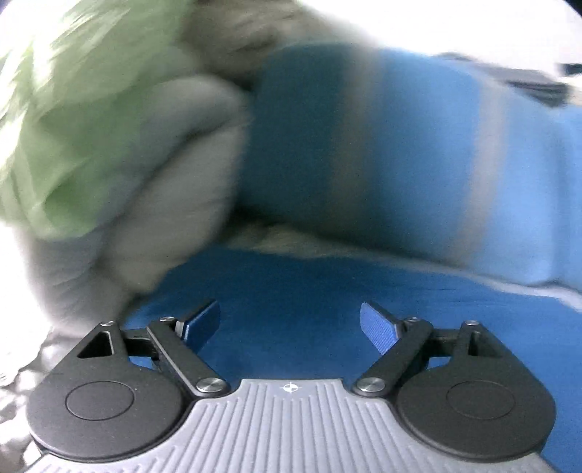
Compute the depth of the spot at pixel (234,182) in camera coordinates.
38.8 cm
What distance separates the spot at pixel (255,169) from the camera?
39.1 cm
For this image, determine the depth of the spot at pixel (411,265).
35.9 cm
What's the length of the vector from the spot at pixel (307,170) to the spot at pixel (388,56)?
22.1 cm
